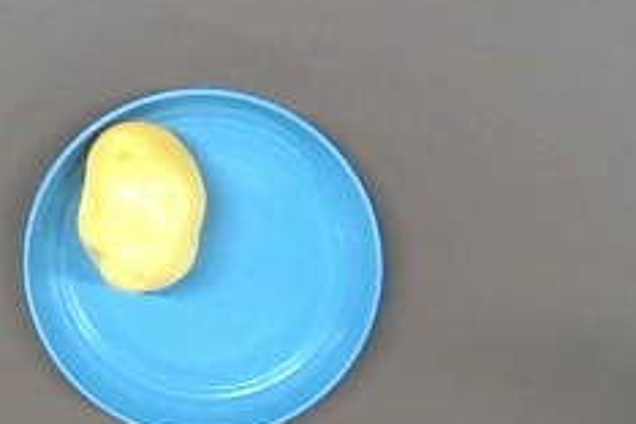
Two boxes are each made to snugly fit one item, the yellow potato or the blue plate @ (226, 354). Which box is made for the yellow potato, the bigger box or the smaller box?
the smaller box
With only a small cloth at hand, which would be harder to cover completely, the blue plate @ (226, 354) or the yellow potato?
the blue plate
